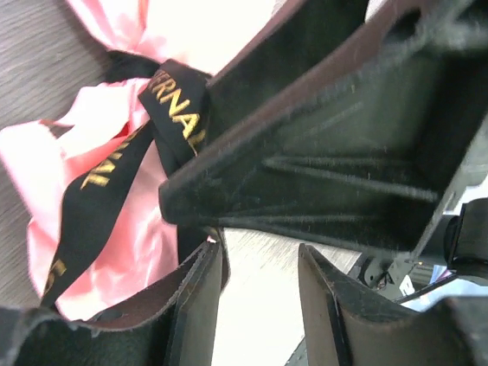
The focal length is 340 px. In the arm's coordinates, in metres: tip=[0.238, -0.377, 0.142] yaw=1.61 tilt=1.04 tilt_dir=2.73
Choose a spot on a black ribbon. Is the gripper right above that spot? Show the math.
Black ribbon: pixel (174, 99)
Where the gripper would land: (158, 235)
Offset right in the image ~ -0.037 m, ignoring height (the point only appears right of the landing spot because of the viewpoint)
Offset up in the image ~ 0.060 m
Image right, in the arm's axes = (cos(yaw), sin(yaw)) = (cos(1.61), sin(1.61)) = (-0.039, 0.999)
Image up, in the arm's axes = (-sin(yaw), cos(yaw)) = (-0.999, -0.039)
Move = offset right * image right + offset up * image up = -0.037 * (-0.039, 0.999) + 0.060 * (-0.999, -0.039) = (-0.058, -0.039) m
New position = tip + move = (0.238, -0.377) + (-0.058, -0.039) = (0.180, -0.416) m
Distance to move = sqrt((-0.058)**2 + (-0.039)**2) = 0.070 m
Lined up (within 0.02 m)? 0.070 >= 0.02, so no
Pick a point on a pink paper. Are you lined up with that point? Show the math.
Pink paper: pixel (201, 34)
Where the gripper would land: (158, 235)
Offset right in the image ~ 0.006 m
Offset up in the image ~ 0.127 m
Image right, in the arm's axes = (cos(yaw), sin(yaw)) = (cos(1.61), sin(1.61)) = (-0.039, 0.999)
Image up, in the arm's axes = (-sin(yaw), cos(yaw)) = (-0.999, -0.039)
Move = offset right * image right + offset up * image up = 0.006 * (-0.039, 0.999) + 0.127 * (-0.999, -0.039) = (-0.127, 0.001) m
New position = tip + move = (0.238, -0.377) + (-0.127, 0.001) = (0.111, -0.376) m
Distance to move = sqrt((-0.127)**2 + 0.001**2) = 0.127 m
Lined up (within 0.02 m)? 0.127 >= 0.02, so no
